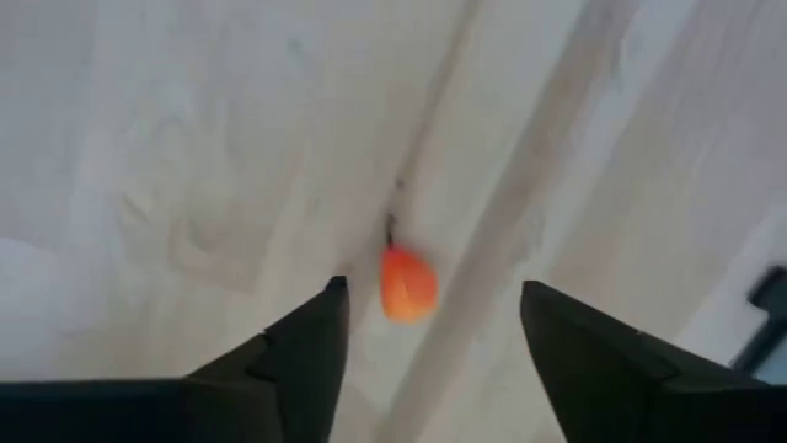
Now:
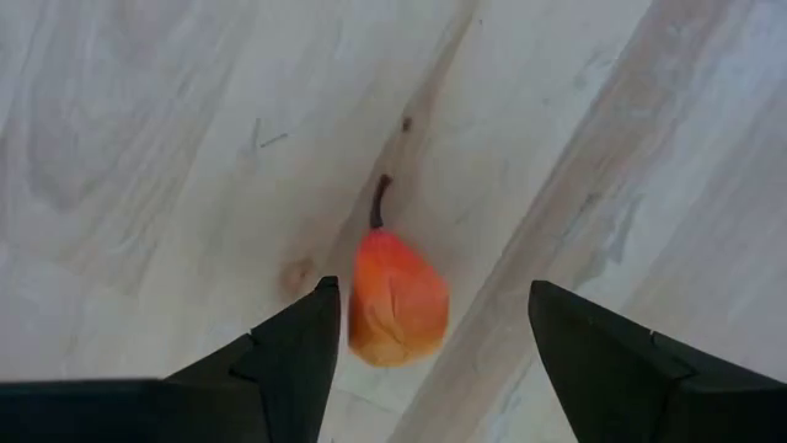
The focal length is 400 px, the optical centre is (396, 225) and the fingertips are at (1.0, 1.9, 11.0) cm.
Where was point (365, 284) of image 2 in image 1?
[389, 278]
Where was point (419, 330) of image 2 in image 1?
[421, 299]
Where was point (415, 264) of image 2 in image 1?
[412, 263]
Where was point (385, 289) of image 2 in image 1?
[400, 280]
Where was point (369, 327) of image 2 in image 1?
[394, 302]
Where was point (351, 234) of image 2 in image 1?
[373, 247]
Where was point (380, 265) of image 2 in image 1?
[396, 267]
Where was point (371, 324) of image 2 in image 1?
[395, 300]
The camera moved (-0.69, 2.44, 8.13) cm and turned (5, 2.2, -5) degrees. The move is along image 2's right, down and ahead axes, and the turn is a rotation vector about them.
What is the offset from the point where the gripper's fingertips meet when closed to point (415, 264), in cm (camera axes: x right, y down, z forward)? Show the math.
Match in image 1: (412, 263)
Lens distortion: small
Without the rotation = (412, 263) rotated by (-5, -2.2, 5) degrees = (392, 299)
Disparity in y = 299 - 264 = 35 px
Pixels from centre = 299 - 225 = 74 px
Depth = (focal length * move down - pixels from centre * move ahead) / disparity = (400 * 2.44 - 74 * 8.13) / 35 = (976 - 601.62) / 35 = 374.38 / 35 = 10.7 cm
Right of the camera = (x - centre x) * depth / focal length = (415 - 396) * 10.7 / 400 = 0.5 cm
Down from the camera = (y - centre y) * depth / focal length = (264 - 225) * 10.7 / 400 = 1.0 cm
Offset = (right, down, depth) - fingertips = (0.5, 1.0, 10.7) - (1.0, 1.9, 11.0) = (-0.5, -0.9, -0.3) cm
Would closing now pinch that exact spot? yes
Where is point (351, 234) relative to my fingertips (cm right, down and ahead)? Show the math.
Match in image 1: (373, 247)
Lens distortion: small
Without the rotation = (373, 247) rotated by (-5, -2.2, 5) degrees = (354, 280)
Disparity in y = 280 - 234 = 46 px
Pixels from centre = 280 - 225 = 55 px
Depth = (focal length * move down - pixels from centre * move ahead) / disparity = (400 * 2.44 - 55 * 8.13) / 46 = (976 - 447.15) / 46 = 528.85 / 46 = 11.5 cm
Right of the camera = (x - centre x) * depth / focal length = (351 - 396) * 11.5 / 400 = -1.3 cm
Down from the camera = (y - centre y) * depth / focal length = (234 - 225) * 11.5 / 400 = 0.3 cm
Offset = (right, down, depth) - fingertips = (-1.3, 0.3, 11.5) - (1.0, 1.9, 11.0) = (-2.3, -1.6, 0.5) cm
Would closing now pinch that exact spot? maybe
